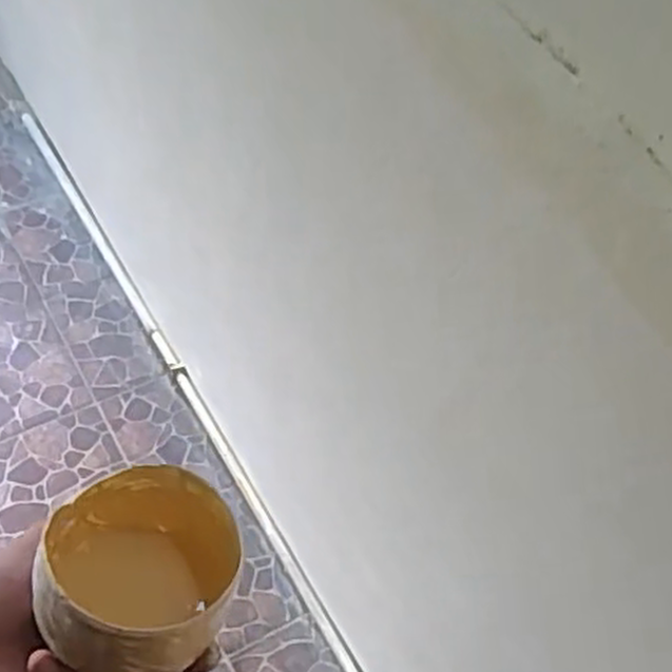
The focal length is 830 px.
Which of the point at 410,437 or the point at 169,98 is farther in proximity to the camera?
the point at 169,98

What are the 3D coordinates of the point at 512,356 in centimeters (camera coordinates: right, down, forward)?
(14.3, 1.7, 67.3)

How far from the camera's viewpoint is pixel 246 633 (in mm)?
1461

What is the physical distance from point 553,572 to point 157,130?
140.9 centimetres

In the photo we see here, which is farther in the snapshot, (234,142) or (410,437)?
(234,142)

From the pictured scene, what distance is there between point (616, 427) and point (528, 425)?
10.7 cm

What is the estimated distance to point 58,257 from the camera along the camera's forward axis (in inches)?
76.99

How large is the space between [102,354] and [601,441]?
1.39 m

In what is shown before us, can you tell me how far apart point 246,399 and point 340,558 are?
41.1 cm

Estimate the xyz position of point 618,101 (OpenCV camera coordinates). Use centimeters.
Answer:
(17.3, -14.2, 52.2)

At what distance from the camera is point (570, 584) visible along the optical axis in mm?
680

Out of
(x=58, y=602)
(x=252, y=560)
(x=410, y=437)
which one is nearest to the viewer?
(x=58, y=602)

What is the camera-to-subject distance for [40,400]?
1.72 m

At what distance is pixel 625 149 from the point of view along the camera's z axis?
1.655 ft

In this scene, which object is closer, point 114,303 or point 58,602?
point 58,602

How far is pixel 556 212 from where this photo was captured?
0.56 metres

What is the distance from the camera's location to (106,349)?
1804mm

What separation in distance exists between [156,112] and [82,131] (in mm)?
284

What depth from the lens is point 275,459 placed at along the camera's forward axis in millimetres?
1582

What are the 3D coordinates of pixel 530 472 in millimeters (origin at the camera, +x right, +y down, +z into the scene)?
(162, 114, 687)

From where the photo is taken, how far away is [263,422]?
1.61 m

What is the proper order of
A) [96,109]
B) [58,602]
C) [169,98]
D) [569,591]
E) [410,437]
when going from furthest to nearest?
[96,109] → [169,98] → [410,437] → [569,591] → [58,602]

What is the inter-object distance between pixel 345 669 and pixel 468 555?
0.68 meters
